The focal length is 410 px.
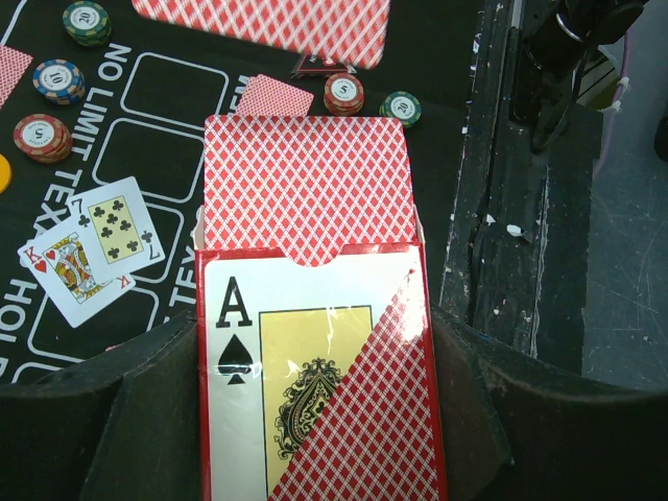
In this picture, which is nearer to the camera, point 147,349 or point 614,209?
point 147,349

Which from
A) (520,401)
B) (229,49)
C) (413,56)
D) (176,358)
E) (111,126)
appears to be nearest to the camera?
(520,401)

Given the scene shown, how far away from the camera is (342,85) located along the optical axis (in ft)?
1.375

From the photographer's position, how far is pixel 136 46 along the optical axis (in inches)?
16.43

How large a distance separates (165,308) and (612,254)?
465mm

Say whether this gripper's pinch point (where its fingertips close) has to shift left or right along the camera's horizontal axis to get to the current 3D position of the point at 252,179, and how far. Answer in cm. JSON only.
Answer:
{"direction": "left", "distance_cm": 2.0}

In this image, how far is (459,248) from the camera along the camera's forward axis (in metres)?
0.424

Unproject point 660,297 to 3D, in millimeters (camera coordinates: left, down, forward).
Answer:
(-363, 48, 438)

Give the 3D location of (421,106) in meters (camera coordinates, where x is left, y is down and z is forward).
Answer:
(-0.105, -0.162, 0.450)

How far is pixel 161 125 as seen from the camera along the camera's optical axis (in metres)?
0.401

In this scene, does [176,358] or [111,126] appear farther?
[111,126]

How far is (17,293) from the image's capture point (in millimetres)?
347

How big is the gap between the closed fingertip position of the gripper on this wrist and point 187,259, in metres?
0.259

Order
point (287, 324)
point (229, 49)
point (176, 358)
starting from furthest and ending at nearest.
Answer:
point (229, 49), point (287, 324), point (176, 358)

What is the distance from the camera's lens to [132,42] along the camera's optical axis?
0.418 m

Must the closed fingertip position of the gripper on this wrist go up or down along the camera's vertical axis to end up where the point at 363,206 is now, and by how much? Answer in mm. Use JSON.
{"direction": "up", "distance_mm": 32}

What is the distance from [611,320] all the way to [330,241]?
43.4 cm

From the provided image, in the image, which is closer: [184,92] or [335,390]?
[335,390]

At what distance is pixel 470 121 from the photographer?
45.7 centimetres

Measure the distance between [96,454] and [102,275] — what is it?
14.84 inches

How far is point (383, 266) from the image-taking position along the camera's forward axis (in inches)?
4.57

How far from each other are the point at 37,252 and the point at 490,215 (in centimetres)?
44.0

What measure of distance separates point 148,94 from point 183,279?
0.633 ft

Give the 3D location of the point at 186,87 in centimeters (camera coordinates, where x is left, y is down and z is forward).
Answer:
(14.3, -17.0, 41.5)

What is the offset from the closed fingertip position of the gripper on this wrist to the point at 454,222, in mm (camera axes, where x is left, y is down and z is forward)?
(-136, -51, 277)

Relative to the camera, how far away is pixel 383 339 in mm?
111

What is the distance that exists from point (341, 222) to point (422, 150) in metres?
0.348
